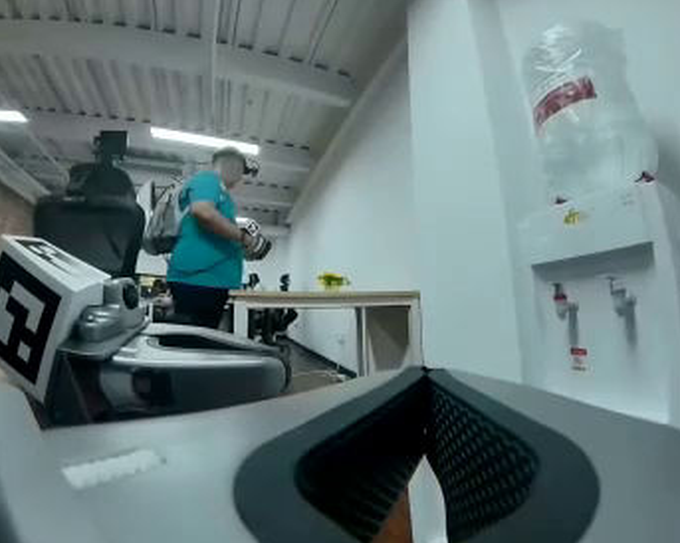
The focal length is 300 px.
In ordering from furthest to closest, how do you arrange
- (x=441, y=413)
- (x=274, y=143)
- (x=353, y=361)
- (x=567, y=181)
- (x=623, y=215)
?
(x=274, y=143), (x=353, y=361), (x=567, y=181), (x=623, y=215), (x=441, y=413)

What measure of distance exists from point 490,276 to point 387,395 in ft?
3.00

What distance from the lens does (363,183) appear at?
8.661ft

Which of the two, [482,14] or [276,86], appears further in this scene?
[276,86]

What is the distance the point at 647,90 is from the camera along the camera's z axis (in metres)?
0.48

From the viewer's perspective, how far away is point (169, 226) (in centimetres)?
166.4

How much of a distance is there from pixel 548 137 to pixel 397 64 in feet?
7.02

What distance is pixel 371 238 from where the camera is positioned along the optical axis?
2.42 meters

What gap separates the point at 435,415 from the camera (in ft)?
0.33

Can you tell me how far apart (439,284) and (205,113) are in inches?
149.61

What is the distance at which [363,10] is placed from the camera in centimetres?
199.5

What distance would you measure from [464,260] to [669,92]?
2.915 ft

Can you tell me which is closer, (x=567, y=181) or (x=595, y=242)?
(x=595, y=242)

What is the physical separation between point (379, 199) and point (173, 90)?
2.91 meters

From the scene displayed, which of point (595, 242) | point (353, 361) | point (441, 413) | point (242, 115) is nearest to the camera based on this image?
point (441, 413)

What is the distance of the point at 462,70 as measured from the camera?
3.264 feet

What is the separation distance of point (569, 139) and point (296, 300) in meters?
1.29

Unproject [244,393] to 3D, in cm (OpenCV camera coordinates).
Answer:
(-5.7, 7.0, 17.7)

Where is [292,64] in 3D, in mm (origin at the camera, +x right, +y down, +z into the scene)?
(-584, -2000, 2635)

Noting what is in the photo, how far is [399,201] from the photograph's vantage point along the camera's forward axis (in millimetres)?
2018

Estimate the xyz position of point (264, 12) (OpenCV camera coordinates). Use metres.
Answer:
(-0.808, -2.149, 2.101)

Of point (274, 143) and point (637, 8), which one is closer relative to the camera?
point (637, 8)

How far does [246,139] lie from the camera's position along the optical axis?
4185mm
